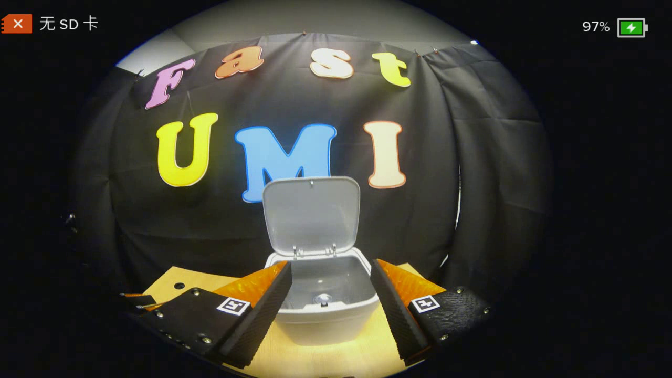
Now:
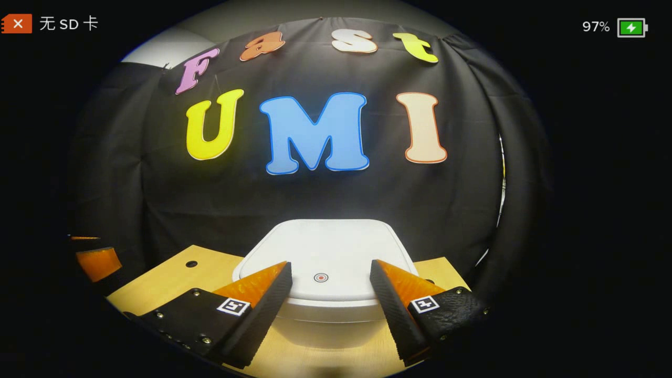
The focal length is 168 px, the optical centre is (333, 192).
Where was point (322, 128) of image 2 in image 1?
[295, 160]
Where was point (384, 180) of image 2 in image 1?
hidden
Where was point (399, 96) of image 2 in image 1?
[366, 126]
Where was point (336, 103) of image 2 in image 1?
[308, 135]
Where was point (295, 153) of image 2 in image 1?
[269, 183]
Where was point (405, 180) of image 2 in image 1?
[367, 202]
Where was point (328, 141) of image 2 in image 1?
[300, 171]
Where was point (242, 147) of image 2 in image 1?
[217, 174]
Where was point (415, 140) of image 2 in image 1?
[378, 168]
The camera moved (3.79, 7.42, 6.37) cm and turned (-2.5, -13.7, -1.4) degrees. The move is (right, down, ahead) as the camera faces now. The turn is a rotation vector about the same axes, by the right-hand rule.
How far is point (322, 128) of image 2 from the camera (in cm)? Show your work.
Same point in image 1: (295, 160)
Lens distortion: too large to triangulate
Estimated depth ≈ 49.7 cm
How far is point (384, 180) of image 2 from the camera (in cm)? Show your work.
Same point in image 1: hidden, so can't triangulate
Estimated depth ≈ 53.6 cm
